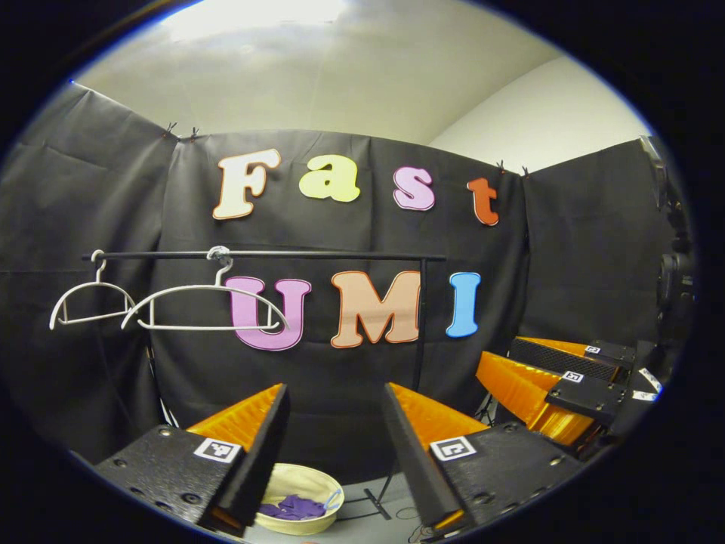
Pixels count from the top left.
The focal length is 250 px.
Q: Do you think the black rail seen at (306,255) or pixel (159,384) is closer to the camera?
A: The black rail seen at (306,255)
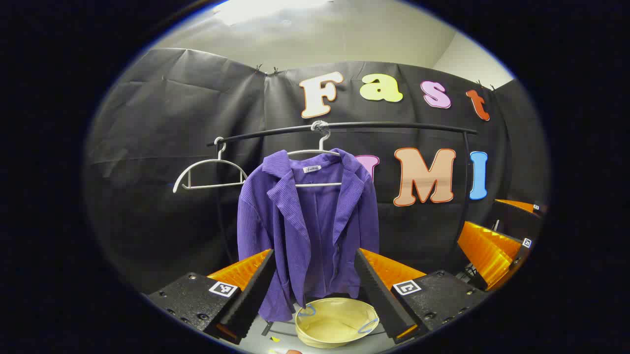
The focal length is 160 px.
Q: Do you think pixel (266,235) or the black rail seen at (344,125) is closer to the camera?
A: Pixel (266,235)
